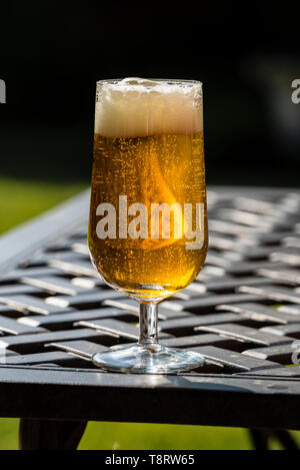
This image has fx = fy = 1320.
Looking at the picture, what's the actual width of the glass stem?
0.9 cm
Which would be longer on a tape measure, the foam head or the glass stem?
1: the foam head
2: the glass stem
1
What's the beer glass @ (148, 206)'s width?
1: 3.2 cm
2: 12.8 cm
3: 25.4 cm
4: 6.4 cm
4
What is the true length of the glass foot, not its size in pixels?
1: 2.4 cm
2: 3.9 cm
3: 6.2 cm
3
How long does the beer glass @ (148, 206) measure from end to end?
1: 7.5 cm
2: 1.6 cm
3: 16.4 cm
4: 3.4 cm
3
